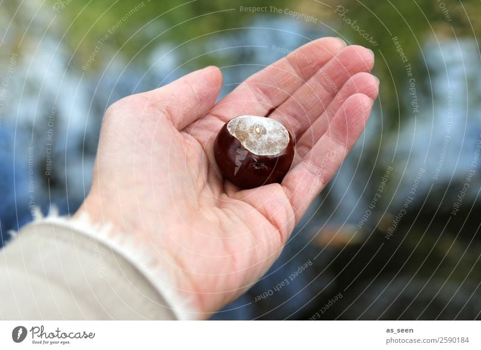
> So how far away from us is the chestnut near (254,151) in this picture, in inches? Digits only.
9.4
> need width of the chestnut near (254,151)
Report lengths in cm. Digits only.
3.4
